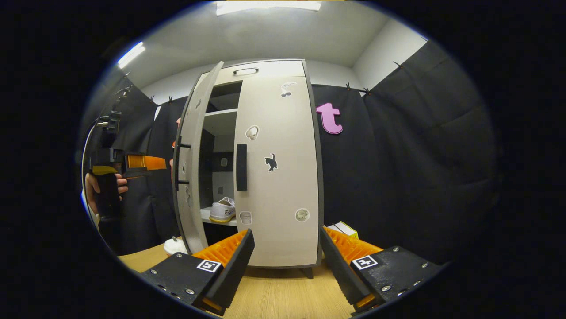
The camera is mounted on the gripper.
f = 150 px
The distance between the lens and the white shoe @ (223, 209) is 43 centimeters.
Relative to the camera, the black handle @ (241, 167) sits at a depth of 39 centimeters.
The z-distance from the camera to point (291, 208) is 40 centimeters.
